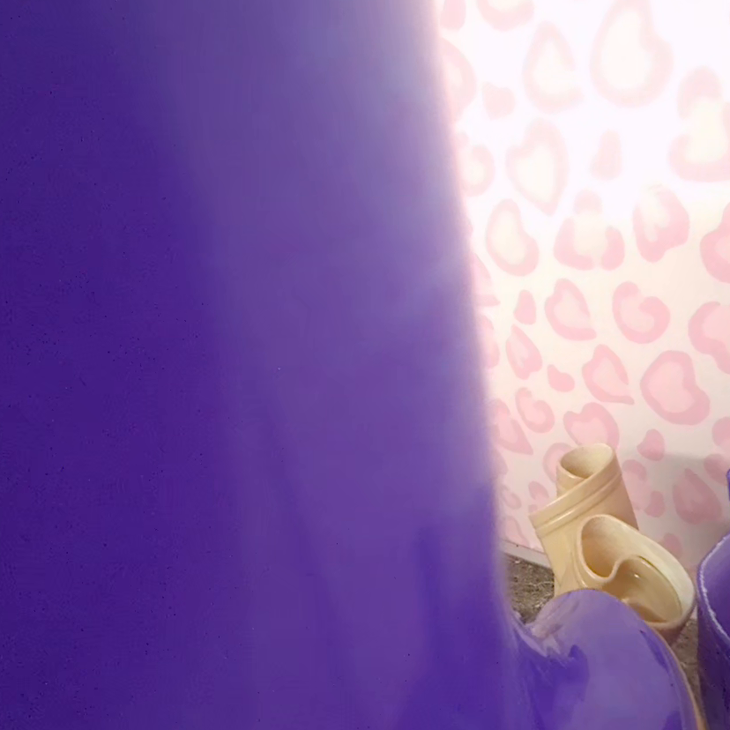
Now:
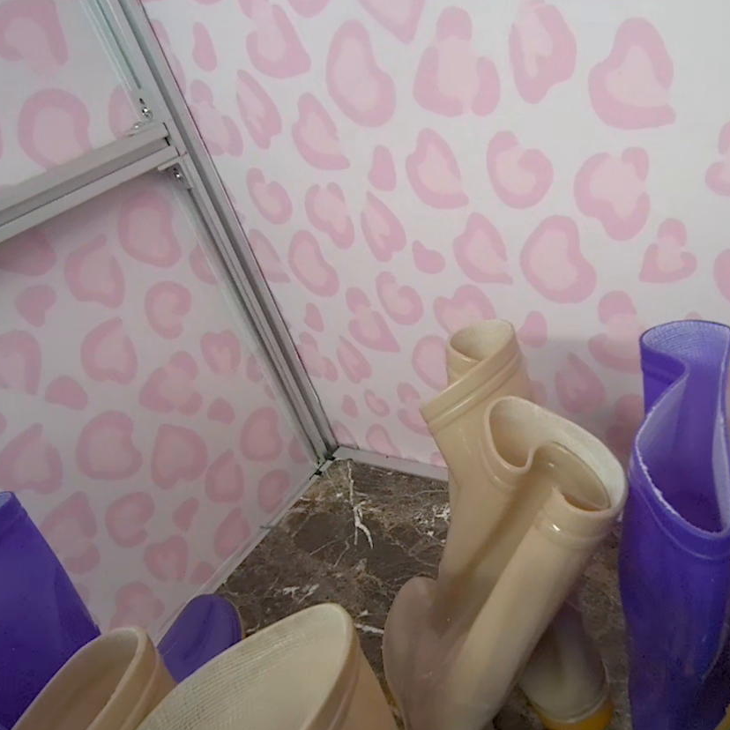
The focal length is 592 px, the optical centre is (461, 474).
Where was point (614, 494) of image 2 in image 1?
[684, 609]
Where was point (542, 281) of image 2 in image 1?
[661, 404]
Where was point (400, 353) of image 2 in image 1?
[533, 456]
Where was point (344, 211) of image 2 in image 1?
[492, 337]
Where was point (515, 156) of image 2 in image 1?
[636, 302]
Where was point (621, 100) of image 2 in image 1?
[729, 261]
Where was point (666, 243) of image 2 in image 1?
out of view
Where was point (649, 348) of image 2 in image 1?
out of view
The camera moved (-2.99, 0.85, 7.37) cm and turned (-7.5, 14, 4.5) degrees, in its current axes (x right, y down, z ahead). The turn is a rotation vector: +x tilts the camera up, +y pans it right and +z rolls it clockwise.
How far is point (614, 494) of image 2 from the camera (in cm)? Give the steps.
Same point in image 1: (684, 609)
Lens distortion: small, but non-square pixels can throw off triangulation
Estimated depth ≈ 27.5 cm
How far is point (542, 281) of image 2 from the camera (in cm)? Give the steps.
Same point in image 1: (661, 404)
Lens distortion: small, but non-square pixels can throw off triangulation
Estimated depth ≈ 53.2 cm
